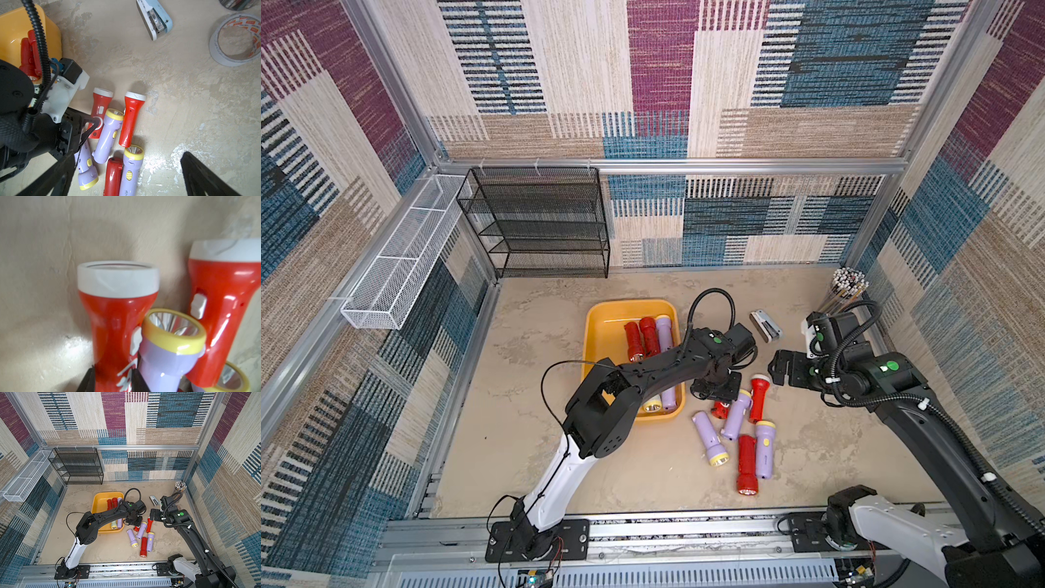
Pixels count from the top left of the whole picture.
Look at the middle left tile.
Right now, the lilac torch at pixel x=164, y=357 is 3.9 cm from the gripper tips.
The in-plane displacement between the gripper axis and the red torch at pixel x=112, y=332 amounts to 0.2 cm to the left and 4.2 cm up.
